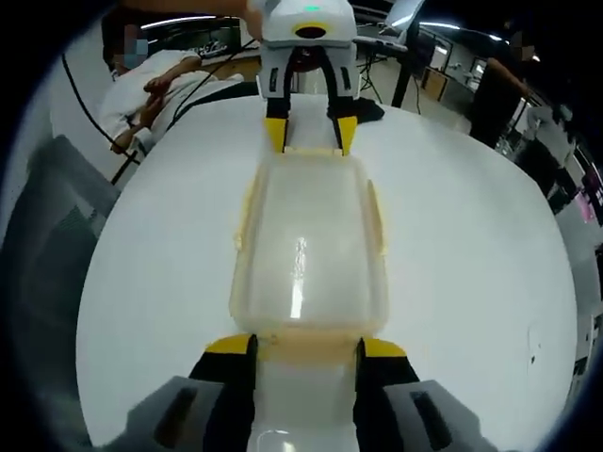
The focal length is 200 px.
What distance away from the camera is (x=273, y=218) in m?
0.161

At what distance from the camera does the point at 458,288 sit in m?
0.140

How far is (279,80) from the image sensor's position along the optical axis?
144 mm

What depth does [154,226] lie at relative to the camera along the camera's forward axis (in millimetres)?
165

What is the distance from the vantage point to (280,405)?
0.099 m

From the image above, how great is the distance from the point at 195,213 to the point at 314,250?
121 mm

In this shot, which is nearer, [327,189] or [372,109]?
[327,189]

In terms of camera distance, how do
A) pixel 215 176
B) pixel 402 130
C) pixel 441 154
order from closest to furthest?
pixel 215 176 < pixel 441 154 < pixel 402 130

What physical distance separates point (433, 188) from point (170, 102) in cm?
88.7

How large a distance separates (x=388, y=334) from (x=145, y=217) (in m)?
0.260

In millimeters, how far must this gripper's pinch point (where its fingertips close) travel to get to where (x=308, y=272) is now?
35

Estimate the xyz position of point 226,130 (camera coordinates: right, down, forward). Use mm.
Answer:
(-113, -164, 250)

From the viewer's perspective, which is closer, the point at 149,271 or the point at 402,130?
the point at 149,271

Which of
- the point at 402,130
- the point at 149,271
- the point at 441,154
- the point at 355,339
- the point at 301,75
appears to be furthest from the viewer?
the point at 301,75

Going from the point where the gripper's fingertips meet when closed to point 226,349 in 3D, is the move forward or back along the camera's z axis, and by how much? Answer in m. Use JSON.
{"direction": "back", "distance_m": 0.045}

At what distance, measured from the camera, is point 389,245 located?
160 millimetres

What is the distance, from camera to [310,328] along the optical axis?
4.71 inches

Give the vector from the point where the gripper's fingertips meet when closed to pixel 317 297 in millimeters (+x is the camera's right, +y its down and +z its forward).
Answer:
(-1, -17, 3)

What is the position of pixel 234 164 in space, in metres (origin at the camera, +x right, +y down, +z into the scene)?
(-0.078, -0.087, 0.208)

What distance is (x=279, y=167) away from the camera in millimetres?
192

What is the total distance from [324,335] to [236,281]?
7.2cm

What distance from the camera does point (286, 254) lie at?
0.476 ft

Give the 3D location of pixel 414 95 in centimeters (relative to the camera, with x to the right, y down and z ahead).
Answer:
(181.6, -235.1, 220.4)

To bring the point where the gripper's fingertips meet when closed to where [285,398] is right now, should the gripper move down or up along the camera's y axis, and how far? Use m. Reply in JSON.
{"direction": "down", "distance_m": 0.051}

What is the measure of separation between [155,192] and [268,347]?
0.704 feet

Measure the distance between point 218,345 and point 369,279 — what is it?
0.111 meters

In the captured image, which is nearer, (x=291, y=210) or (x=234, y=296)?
(x=234, y=296)
